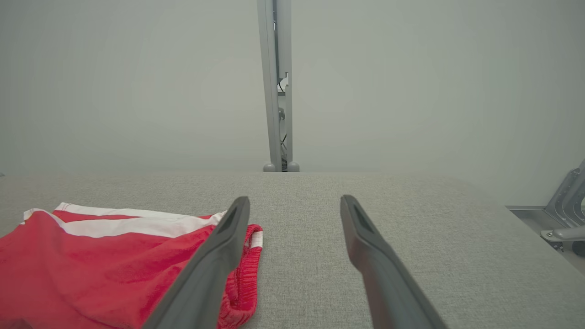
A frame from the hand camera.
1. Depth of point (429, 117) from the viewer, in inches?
roughly 24.9 inches
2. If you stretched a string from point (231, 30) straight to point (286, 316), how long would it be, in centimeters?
roughly 61.1 centimeters
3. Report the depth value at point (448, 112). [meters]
roughly 0.623 meters
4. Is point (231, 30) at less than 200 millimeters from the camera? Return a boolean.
false
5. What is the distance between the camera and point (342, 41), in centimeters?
roughly 54.7 centimeters
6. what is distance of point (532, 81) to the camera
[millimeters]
roughly 566 millimeters
